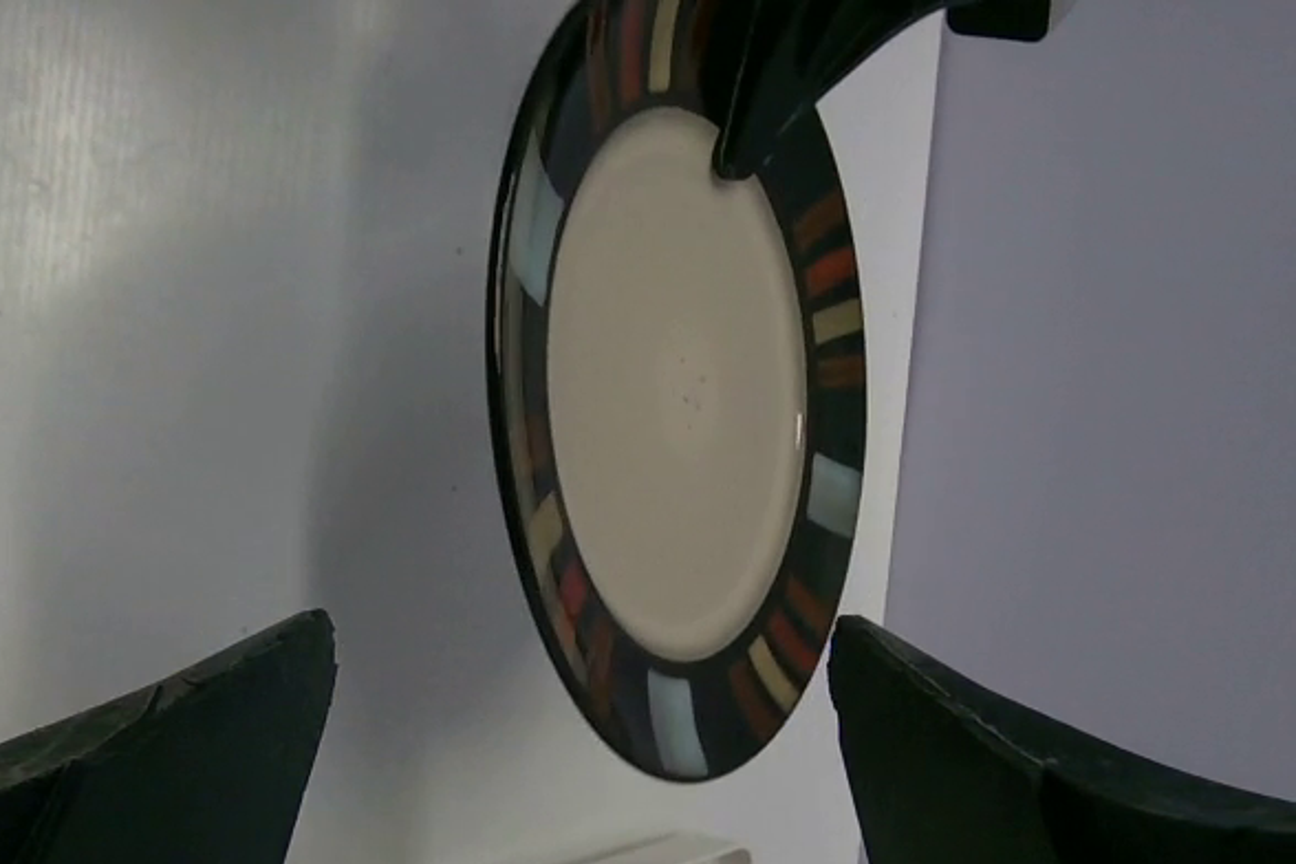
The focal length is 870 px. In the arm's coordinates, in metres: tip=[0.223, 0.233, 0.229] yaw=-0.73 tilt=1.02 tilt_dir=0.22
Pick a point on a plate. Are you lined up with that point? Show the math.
Plate: at (675, 320)
Where the gripper would land if it went straight down: (170, 526)
Offset right in the image: about 0.094 m
Offset up in the image: about 0.066 m
Image right, in the arm's axes = (cos(yaw), sin(yaw)) = (cos(-0.73), sin(-0.73)) = (0.745, -0.667)
Image up, in the arm's axes = (-sin(yaw), cos(yaw)) = (0.667, 0.745)
Move = offset right * image right + offset up * image up = 0.094 * (0.745, -0.667) + 0.066 * (0.667, 0.745) = (0.114, -0.014) m
New position = tip + move = (0.223, 0.233) + (0.114, -0.014) = (0.337, 0.219) m
Length of the move = sqrt(0.114^2 + (-0.014)^2) = 0.115 m
Lined up (within 0.02 m)? 0.115 >= 0.02, so no
